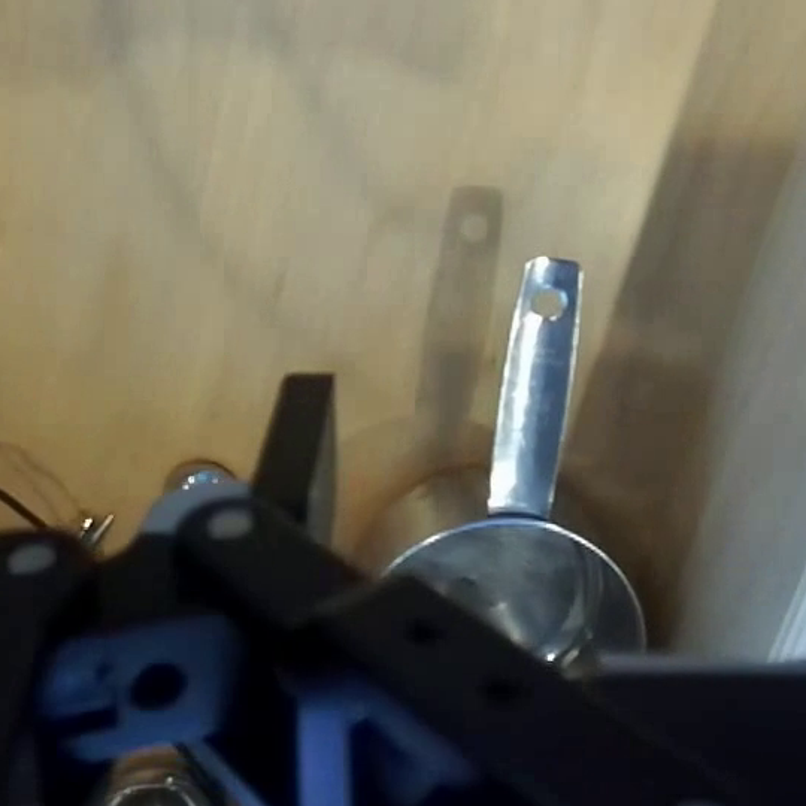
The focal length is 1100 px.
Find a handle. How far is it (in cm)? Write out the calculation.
Position in the image: (544, 335)
Endpoints: (518, 512), (554, 259)
Size in pixels = √((554 - 518)² + (512 - 259)²) = 256 px
Real size ≈ 6.5 cm
Depth = focal length · real size / size in pixels = 1100 · 6.5 / 256 = 27.9 cm
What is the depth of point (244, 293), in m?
0.311
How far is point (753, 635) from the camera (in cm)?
26.1
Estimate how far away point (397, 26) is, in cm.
29.0
